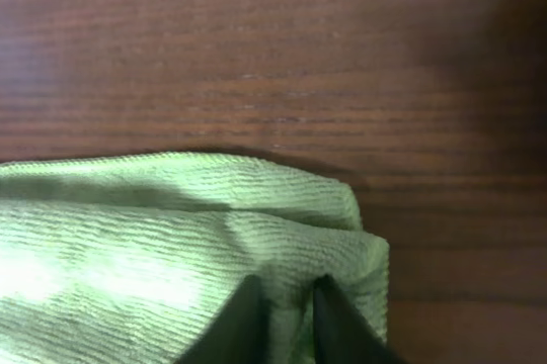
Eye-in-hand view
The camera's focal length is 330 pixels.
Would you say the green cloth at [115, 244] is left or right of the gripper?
left

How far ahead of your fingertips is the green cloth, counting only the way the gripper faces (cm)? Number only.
1.7

